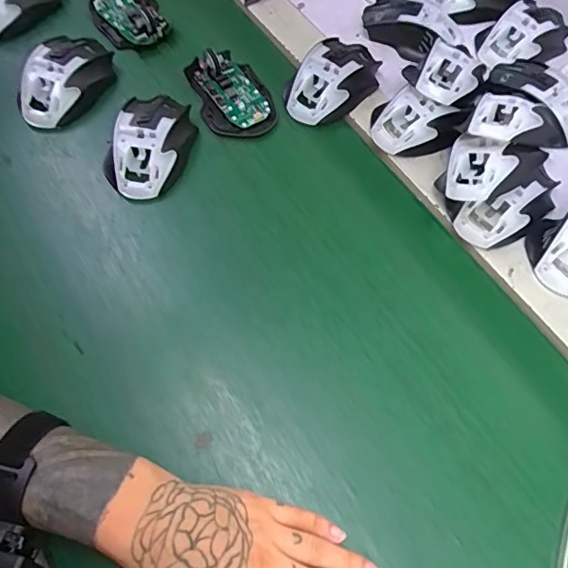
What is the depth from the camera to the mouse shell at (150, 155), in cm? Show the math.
Edge pixels: (150, 98), (150, 200)
Actual size across the view ≈ 9.6 cm
Size in pixels = 200 - 98 = 102 px
Focal length ≈ 510 px
Distance = focal length · actual size / size in pixels = 510 · 9.6 / 102 = 48.0 cm
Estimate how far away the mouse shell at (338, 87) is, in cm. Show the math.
Edge pixels: (366, 47), (295, 121)
Actual size across the view ≈ 10.7 cm
Size in pixels = √((366 - 295)² + (121 - 47)²) = 103 px
Distance = focal length · actual size / size in pixels = 510 · 10.7 / 103 = 53.0 cm
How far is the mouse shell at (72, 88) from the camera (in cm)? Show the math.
Edge pixels: (20, 79), (116, 79)
Actual size across the view ≈ 9.7 cm
Size in pixels = 116 - 20 = 96 px
Distance = focal length · actual size / size in pixels = 510 · 9.7 / 96 = 51.5 cm
